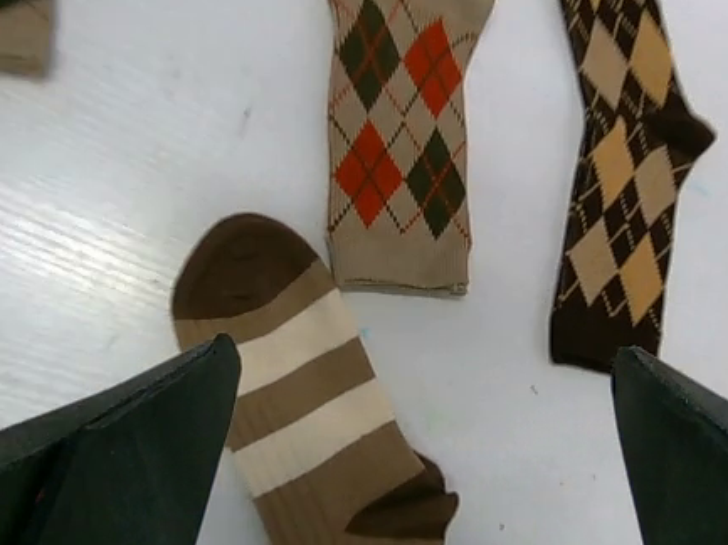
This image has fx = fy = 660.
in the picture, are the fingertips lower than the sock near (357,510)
No
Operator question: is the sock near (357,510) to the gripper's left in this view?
Yes
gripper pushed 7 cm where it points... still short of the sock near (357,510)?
No
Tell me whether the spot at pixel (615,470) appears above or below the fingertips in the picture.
Below
